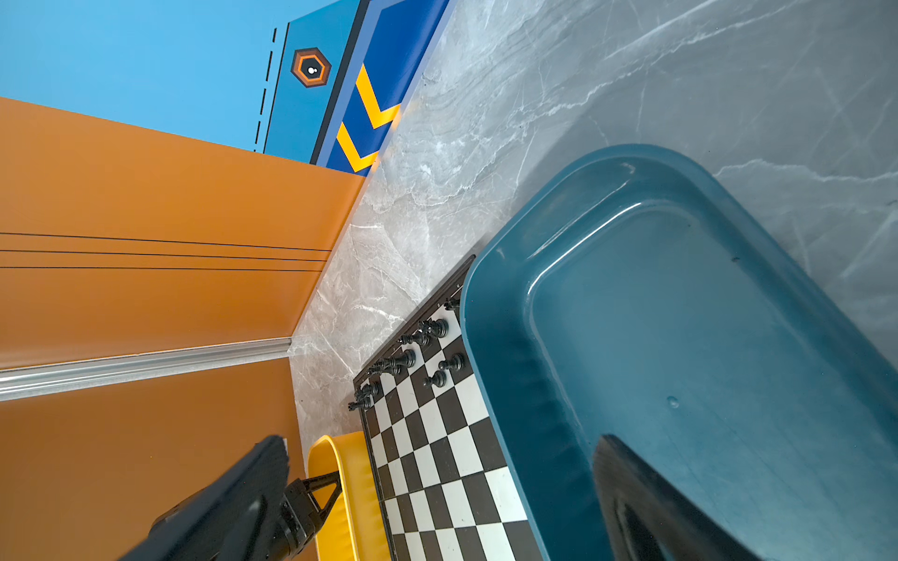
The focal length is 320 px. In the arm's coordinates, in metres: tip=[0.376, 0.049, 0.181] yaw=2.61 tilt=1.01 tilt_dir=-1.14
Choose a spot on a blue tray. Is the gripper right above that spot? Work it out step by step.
Blue tray: pixel (647, 326)
Spot straight below the gripper: (644, 365)
Error right in the image ≈ 0.002 m
Error up in the image ≈ 0.023 m
Image right, in the arm's axes = (cos(yaw), sin(yaw)) = (cos(2.61), sin(2.61)) = (-0.862, 0.507)
Image up, in the arm's axes = (-sin(yaw), cos(yaw)) = (-0.507, -0.862)
Move = error right × image right + error up × image up = 0.002 × (-0.862, 0.507) + 0.023 × (-0.507, -0.862) = (-0.013, -0.019) m
New position = tip + move = (0.376, 0.049) + (-0.013, -0.019) = (0.363, 0.030) m
Length of the move = √((-0.013)² + (-0.019)²) = 0.023 m
Lined up (within 0.02 m)? 0.023 ≥ 0.02, so no
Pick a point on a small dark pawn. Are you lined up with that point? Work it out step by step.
Small dark pawn: pixel (435, 328)
Spot straight below the gripper: (644, 365)
Error right in the image ≈ -0.173 m
Error up in the image ≈ 0.008 m
Image right, in the arm's axes = (cos(yaw), sin(yaw)) = (cos(2.61), sin(2.61)) = (-0.862, 0.507)
Image up, in the arm's axes = (-sin(yaw), cos(yaw)) = (-0.507, -0.862)
Move = error right × image right + error up × image up = -0.173 × (-0.862, 0.507) + 0.008 × (-0.507, -0.862) = (0.145, -0.095) m
New position = tip + move = (0.376, 0.049) + (0.145, -0.095) = (0.521, -0.046) m
Length of the move = √(0.145² + (-0.095)²) = 0.173 m
Lined up (within 0.02 m)? 0.173 ≥ 0.02, so no
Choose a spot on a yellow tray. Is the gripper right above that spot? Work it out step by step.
Yellow tray: pixel (347, 450)
Spot straight below the gripper: (644, 365)
Error right in the image ≈ -0.358 m
Error up in the image ≈ -0.167 m
Image right, in the arm's axes = (cos(yaw), sin(yaw)) = (cos(2.61), sin(2.61)) = (-0.862, 0.507)
Image up, in the arm's axes = (-sin(yaw), cos(yaw)) = (-0.507, -0.862)
Move = error right × image right + error up × image up = -0.358 × (-0.862, 0.507) + (-0.167) × (-0.507, -0.862) = (0.393, -0.038) m
New position = tip + move = (0.376, 0.049) + (0.393, -0.038) = (0.769, 0.011) m
Length of the move = √(0.393² + (-0.038)²) = 0.395 m
Lined up (within 0.02 m)? 0.395 ≥ 0.02, so no
